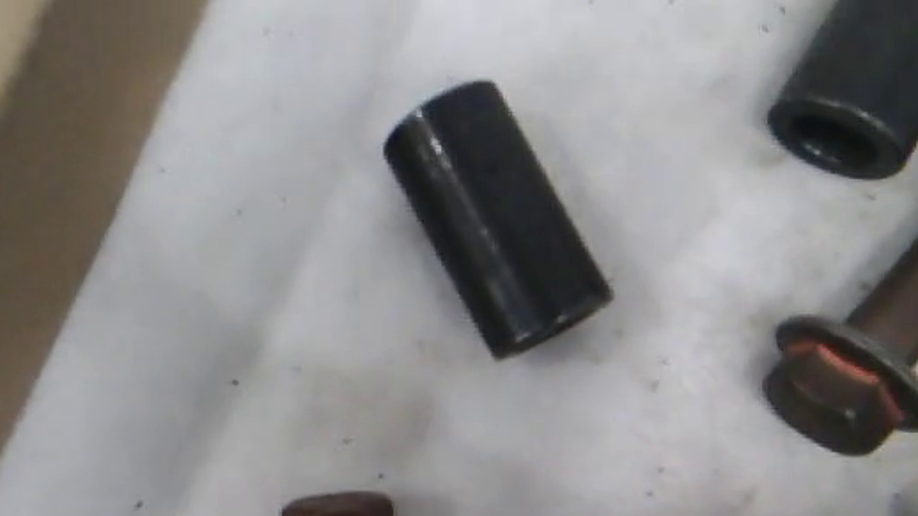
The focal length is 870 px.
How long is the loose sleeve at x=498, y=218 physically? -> Approx. 3.5 centimeters.
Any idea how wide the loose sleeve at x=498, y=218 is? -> Approx. 1.6 centimeters.
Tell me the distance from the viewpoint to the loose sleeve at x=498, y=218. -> Approx. 11.3 centimeters.
